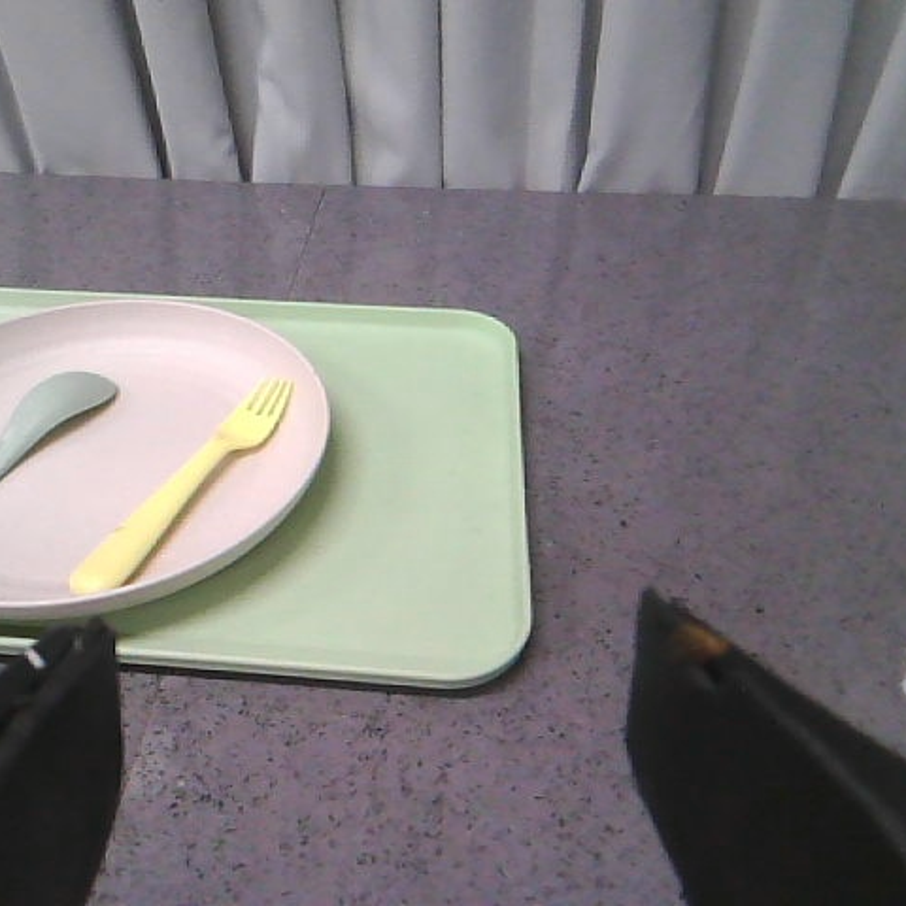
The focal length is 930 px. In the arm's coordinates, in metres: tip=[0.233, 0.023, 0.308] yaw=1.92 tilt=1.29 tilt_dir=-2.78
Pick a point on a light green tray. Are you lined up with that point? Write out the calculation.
Light green tray: at (391, 580)
Spot straight below the gripper: below the image
Error right in the image ≈ 0.004 m
Error up in the image ≈ 0.204 m
Image right, in the arm's axes = (cos(yaw), sin(yaw)) = (cos(1.92), sin(1.92)) = (-0.342, 0.940)
Image up, in the arm's axes = (-sin(yaw), cos(yaw)) = (-0.940, -0.342)
Move = error right × image right + error up × image up = 0.004 × (-0.342, 0.940) + 0.204 × (-0.940, -0.342) = (-0.193, -0.066) m
New position = tip + move = (0.233, 0.023) + (-0.193, -0.066) = (0.040, -0.043) m
Distance to move = √((-0.193)² + (-0.066)²) = 0.204 m
Lined up (within 0.02 m)? 0.204 ≥ 0.02, so no
